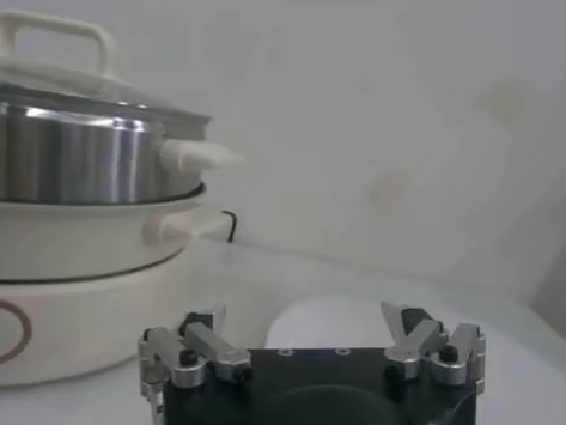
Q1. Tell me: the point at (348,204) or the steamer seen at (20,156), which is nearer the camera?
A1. steamer seen at (20,156)

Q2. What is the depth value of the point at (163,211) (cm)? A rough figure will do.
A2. 32

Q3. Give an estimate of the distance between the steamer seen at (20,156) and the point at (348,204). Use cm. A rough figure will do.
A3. 52

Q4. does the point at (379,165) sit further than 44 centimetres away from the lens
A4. Yes.

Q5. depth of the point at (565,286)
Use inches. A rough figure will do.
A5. 26

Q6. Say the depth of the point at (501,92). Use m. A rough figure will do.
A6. 0.61

